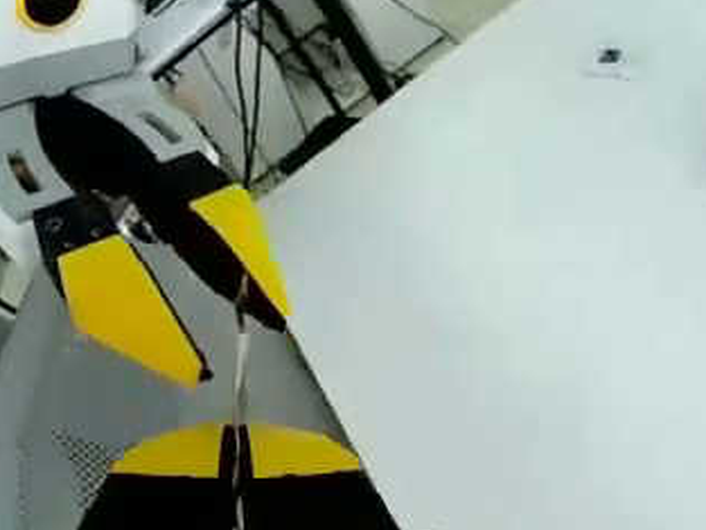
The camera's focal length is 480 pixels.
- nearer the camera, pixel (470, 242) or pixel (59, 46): Pixel (59, 46)
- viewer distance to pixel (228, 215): 14.4 cm
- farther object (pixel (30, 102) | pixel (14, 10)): Pixel (30, 102)
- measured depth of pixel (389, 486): 25.2 cm
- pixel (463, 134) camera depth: 41.7 cm
